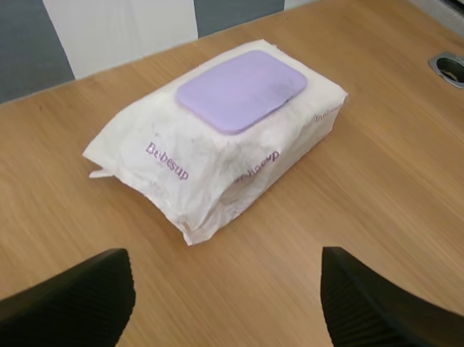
To make the pack's bounding box enclose the round grommet as well, do you extend it on the right or left side?
right
Measuring x from the photo's centre, increasing to the right, is the round grommet's horizontal error positive or negative?
positive
If both were identical tools, which would look larger to this wrist camera, the round grommet or the lid?
the lid
